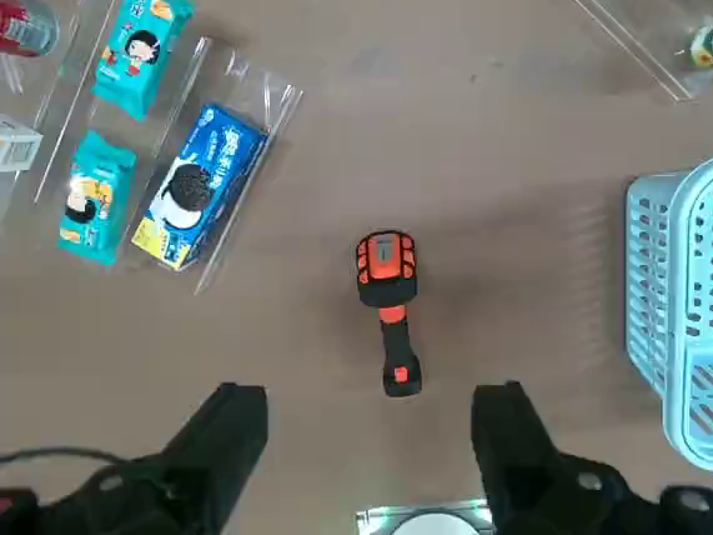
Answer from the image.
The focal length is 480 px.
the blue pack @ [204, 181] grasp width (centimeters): 7
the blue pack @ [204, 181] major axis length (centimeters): 18
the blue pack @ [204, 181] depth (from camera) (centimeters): 51
